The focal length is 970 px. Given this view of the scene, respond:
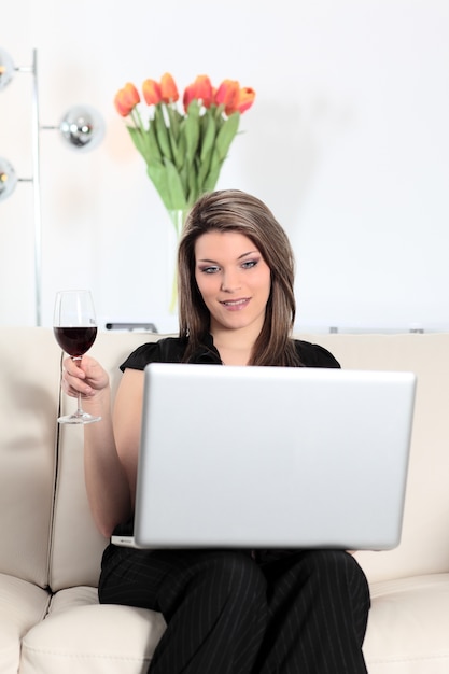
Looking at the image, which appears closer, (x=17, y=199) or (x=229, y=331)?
(x=229, y=331)

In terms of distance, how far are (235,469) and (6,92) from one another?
3.34 m

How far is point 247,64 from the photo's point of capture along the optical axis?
4.32 meters

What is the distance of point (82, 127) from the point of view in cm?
359

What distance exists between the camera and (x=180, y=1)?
4316mm

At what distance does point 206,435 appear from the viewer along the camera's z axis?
1.40m

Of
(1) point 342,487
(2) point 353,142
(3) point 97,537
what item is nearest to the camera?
(1) point 342,487

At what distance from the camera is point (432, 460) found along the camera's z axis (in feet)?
7.00

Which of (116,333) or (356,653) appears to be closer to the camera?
(356,653)

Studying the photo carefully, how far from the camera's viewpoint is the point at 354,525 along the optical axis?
1.46 meters

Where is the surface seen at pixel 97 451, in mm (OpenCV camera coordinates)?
(-240, 216, 1829)

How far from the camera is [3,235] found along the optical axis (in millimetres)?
4348

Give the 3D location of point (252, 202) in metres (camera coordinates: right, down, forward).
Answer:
(0.06, -0.29, 2.09)

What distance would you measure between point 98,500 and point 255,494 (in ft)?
1.82

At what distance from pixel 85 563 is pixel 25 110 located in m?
2.78

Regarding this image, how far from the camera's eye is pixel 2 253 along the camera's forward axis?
14.3 ft

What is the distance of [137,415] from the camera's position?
6.53ft

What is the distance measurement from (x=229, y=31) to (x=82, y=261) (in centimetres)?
122

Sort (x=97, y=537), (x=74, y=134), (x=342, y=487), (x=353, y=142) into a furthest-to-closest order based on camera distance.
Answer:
(x=353, y=142) → (x=74, y=134) → (x=97, y=537) → (x=342, y=487)

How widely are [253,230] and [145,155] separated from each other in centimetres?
162

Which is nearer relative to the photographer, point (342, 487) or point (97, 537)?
point (342, 487)

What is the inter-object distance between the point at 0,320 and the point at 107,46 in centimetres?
131

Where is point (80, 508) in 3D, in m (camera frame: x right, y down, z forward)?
(-0.31, 0.37, 2.10)
